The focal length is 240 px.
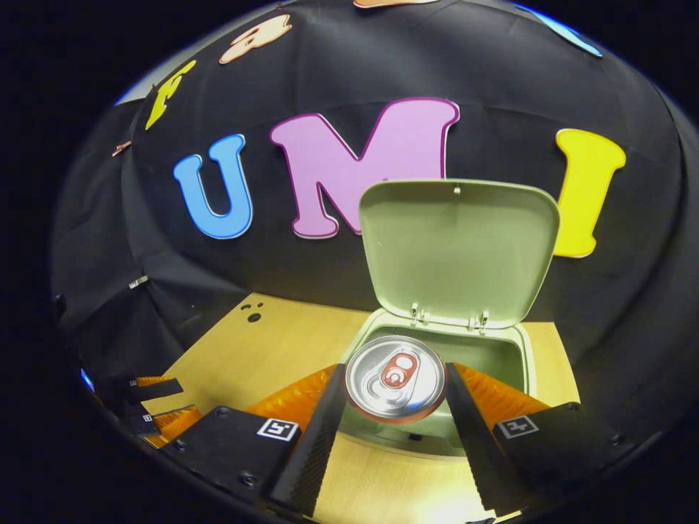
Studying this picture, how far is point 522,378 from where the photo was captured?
156mm

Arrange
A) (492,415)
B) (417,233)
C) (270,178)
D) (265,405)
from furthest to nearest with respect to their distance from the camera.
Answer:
(270,178) > (417,233) > (265,405) > (492,415)

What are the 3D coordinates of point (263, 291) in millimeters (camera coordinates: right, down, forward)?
(-320, 118, 815)

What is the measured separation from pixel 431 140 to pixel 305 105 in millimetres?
239

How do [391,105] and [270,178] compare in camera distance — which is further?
[270,178]

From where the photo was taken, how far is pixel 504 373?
223 millimetres

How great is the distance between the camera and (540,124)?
20.4 centimetres

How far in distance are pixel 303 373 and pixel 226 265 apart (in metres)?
0.50

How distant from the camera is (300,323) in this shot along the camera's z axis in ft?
2.31

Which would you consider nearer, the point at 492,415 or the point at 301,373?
the point at 492,415

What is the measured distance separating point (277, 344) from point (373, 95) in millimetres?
707

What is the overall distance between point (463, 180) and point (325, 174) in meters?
0.30

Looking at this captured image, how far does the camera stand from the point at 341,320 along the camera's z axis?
0.69 m

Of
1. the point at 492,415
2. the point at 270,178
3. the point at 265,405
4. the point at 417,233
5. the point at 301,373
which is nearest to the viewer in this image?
the point at 492,415

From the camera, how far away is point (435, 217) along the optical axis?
195 millimetres

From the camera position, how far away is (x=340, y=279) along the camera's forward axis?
0.60m

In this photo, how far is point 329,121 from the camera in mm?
337

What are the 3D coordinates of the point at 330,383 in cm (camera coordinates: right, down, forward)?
(-1.3, 7.6, 11.4)

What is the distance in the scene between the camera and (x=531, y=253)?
164 mm

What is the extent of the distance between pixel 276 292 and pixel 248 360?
0.962 ft

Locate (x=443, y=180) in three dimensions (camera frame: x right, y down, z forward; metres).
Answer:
(0.072, -0.075, 0.166)

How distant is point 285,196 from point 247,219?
0.14 metres

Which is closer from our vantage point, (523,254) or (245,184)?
(523,254)
